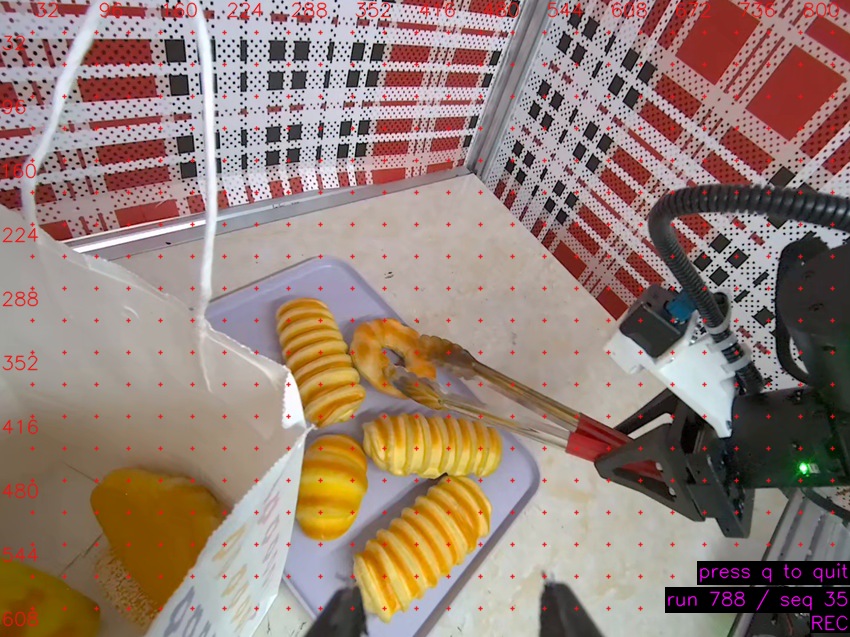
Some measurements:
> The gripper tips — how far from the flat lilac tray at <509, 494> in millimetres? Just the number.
404
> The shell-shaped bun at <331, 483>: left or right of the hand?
left
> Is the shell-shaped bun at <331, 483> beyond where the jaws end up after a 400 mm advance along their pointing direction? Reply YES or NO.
NO.
